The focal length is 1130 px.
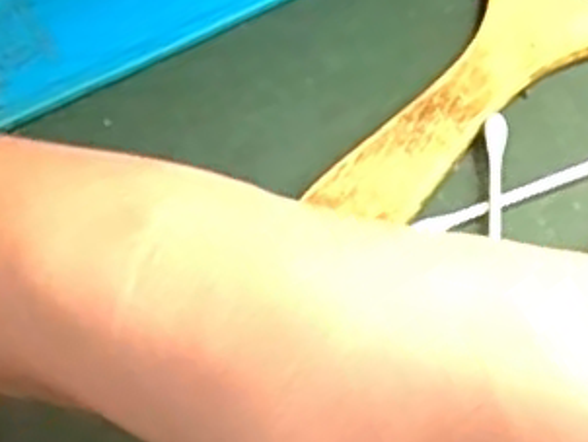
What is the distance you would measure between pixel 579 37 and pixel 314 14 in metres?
0.08

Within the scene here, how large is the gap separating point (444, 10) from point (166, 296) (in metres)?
0.17

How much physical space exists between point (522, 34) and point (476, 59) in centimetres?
1.6

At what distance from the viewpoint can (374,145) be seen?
11.44 inches

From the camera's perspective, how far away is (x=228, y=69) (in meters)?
0.32

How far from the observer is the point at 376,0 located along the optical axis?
324 mm

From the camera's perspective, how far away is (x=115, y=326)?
0.17m

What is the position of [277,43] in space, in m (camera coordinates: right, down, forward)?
(-0.005, -0.050, 0.320)

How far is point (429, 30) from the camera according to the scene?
31.4 cm

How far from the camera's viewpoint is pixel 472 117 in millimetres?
294

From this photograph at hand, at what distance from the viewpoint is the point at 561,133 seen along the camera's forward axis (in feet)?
0.96

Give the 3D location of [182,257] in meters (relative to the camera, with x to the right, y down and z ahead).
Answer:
(-0.017, 0.005, 0.176)

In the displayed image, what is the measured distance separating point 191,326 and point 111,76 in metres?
0.16

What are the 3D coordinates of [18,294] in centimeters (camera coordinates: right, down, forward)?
(-4.1, 1.1, 18.1)

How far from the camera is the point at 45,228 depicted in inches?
7.25

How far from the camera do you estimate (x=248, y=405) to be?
0.547 ft
